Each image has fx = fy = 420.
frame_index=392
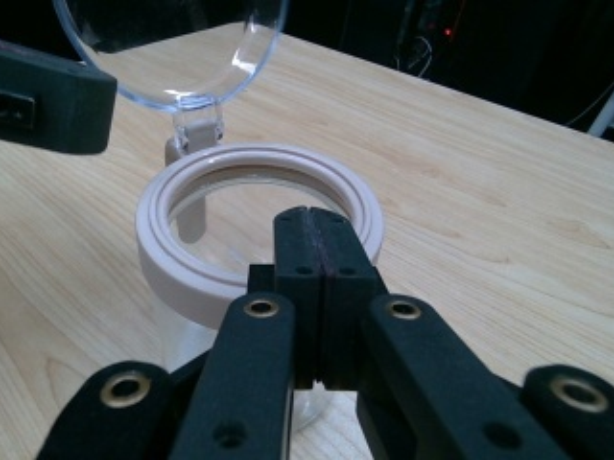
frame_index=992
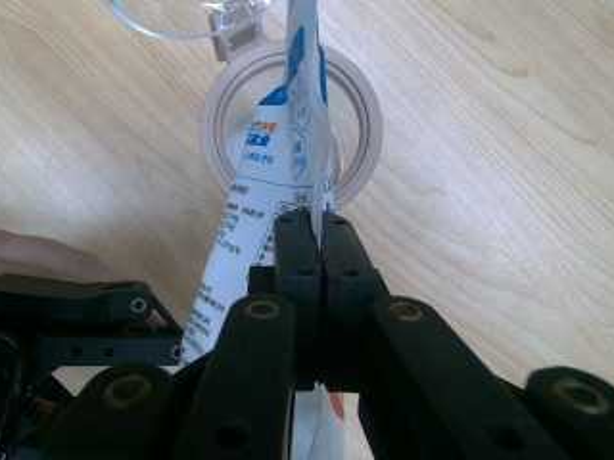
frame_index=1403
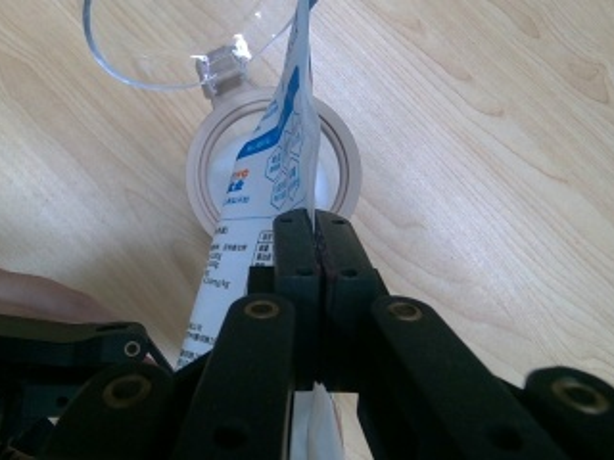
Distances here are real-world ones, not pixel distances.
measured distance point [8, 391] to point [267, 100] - 14 cm.
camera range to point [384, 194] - 29 cm.
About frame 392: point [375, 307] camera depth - 7 cm.
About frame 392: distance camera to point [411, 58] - 168 cm.
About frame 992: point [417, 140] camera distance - 28 cm.
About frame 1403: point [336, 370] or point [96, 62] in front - Point [336, 370].
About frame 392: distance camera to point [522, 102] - 143 cm.
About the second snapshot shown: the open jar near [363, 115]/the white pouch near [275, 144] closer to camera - The white pouch.
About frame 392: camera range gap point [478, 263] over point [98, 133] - 15 cm.
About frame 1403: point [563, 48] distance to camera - 30 cm.
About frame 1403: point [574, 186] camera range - 30 cm.
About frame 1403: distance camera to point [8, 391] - 10 cm.
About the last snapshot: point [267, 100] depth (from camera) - 19 cm.
